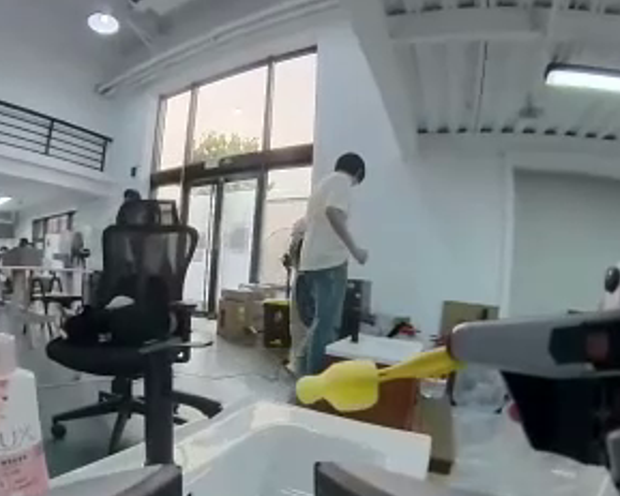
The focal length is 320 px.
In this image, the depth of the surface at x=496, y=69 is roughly two hundred forty centimetres.
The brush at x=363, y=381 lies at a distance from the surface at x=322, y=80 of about four hundred sixty centimetres.
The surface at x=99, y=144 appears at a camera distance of five hundred thirty-seven centimetres.
